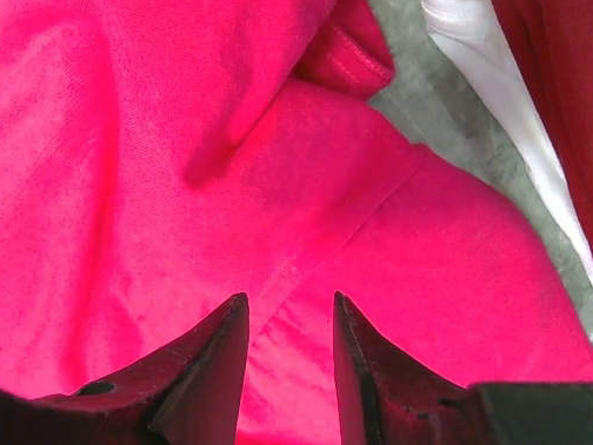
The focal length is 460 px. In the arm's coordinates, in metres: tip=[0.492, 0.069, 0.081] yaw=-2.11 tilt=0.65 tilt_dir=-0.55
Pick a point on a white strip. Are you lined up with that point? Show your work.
White strip: pixel (485, 64)
Where the gripper would land if it went straight down: (293, 269)
Offset right in the image ≈ 0.076 m
Offset up in the image ≈ 0.083 m
Image right, in the arm's axes = (cos(yaw), sin(yaw)) = (cos(-2.11), sin(-2.11)) = (-0.513, -0.858)
Image up, in the arm's axes = (-sin(yaw), cos(yaw)) = (0.858, -0.513)
Move = offset right × image right + offset up × image up = 0.076 × (-0.513, -0.858) + 0.083 × (0.858, -0.513) = (0.032, -0.108) m
Goal = tip + move = (0.492, 0.069) + (0.032, -0.108) = (0.524, -0.039) m
Distance to move = √(0.032² + (-0.108)²) = 0.113 m
Lined up (within 0.02 m)? 0.113 ≥ 0.02, so no
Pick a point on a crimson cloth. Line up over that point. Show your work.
Crimson cloth: pixel (132, 181)
Where the gripper would land if it went straight down: (293, 269)
Offset right in the image ≈ -0.061 m
Offset up in the image ≈ 0.037 m
Image right, in the arm's axes = (cos(yaw), sin(yaw)) = (cos(-2.11), sin(-2.11)) = (-0.513, -0.858)
Image up, in the arm's axes = (-sin(yaw), cos(yaw)) = (0.858, -0.513)
Move = offset right × image right + offset up × image up = -0.061 × (-0.513, -0.858) + 0.037 × (0.858, -0.513) = (0.063, 0.033) m
Goal = tip + move = (0.492, 0.069) + (0.063, 0.033) = (0.555, 0.102) m
Distance to move = √(0.063² + 0.033²) = 0.071 m
Lined up already (within 0.02 m)? 0.071 ≥ 0.02, so no
